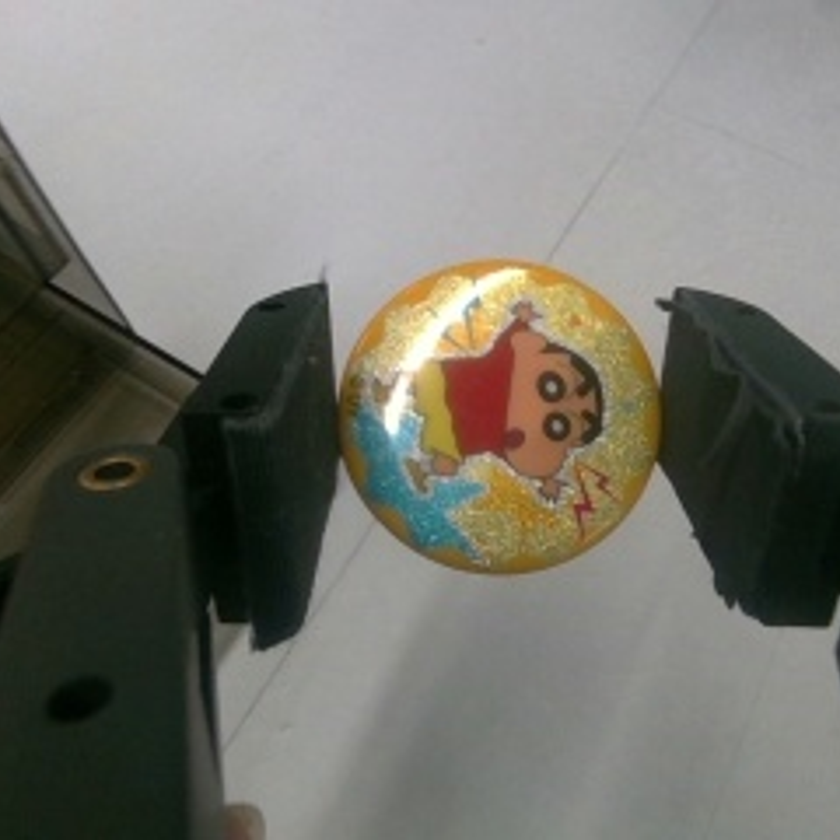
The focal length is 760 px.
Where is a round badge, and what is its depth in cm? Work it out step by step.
Location: (495, 390)
Opposite edges: (341, 416), (656, 416)
Size in the image = 656 − 341 = 315 px
Actual size ≈ 3.9 cm
Distance = focal length × actual size ÷ size in the image = 760 × 3.9 ÷ 315 = 9.4 cm
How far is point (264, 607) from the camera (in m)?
0.08
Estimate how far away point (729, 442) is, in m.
0.09
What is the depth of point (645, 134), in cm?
23.5
